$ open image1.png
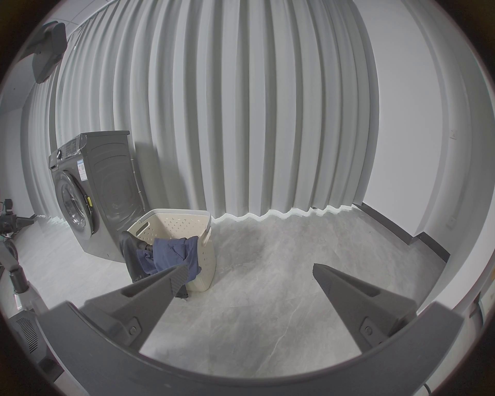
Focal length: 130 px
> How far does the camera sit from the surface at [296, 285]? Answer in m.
about 0.616 m
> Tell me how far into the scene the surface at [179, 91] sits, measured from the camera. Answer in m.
about 0.766 m
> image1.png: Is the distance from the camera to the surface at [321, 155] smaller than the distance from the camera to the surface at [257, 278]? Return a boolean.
false
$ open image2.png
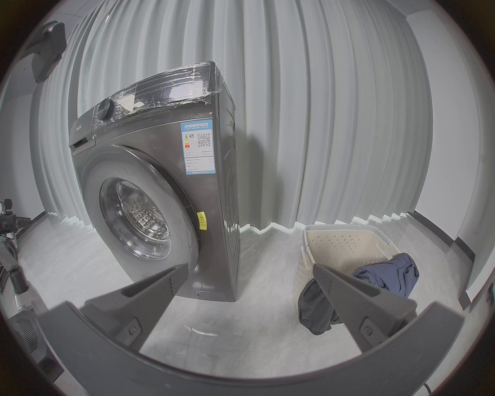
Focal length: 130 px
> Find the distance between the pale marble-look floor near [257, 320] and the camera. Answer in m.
about 0.455 m
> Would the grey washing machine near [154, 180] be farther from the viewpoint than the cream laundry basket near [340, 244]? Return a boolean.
false
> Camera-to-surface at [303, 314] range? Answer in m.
about 0.314 m
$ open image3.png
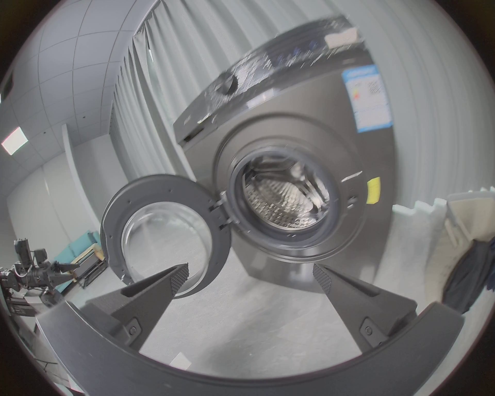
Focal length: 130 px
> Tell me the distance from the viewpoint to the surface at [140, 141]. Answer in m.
about 1.353 m
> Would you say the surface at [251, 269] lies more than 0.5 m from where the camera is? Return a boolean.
true
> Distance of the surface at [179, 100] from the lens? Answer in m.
about 0.963 m
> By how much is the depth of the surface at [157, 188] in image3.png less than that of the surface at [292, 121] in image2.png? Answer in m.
0.388 m
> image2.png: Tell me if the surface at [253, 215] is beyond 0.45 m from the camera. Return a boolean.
true
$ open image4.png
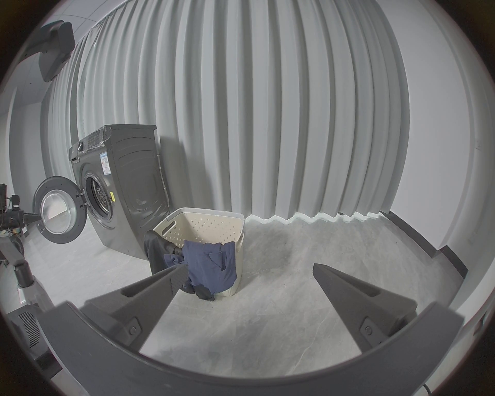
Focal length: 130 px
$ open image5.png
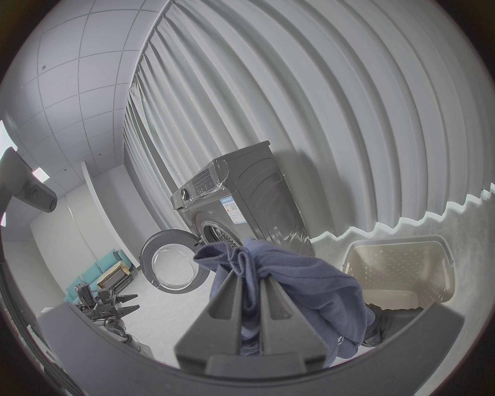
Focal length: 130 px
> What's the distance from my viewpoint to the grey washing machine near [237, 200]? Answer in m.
about 0.452 m
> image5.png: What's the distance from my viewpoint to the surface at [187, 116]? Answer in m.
about 1.085 m
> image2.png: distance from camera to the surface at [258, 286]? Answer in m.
about 0.616 m
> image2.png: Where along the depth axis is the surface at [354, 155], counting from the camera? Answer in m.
about 0.844 m
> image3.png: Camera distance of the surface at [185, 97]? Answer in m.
about 0.926 m
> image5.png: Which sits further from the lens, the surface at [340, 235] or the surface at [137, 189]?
the surface at [137, 189]
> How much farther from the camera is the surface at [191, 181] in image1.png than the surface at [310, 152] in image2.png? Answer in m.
0.199 m
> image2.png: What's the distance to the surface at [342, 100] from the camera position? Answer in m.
about 0.674 m
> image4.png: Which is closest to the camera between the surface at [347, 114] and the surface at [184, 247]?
the surface at [184, 247]
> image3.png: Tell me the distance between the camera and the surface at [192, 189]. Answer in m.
about 0.406 m
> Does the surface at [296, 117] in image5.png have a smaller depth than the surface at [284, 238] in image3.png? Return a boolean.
false
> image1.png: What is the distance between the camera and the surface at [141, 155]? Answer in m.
about 0.900 m
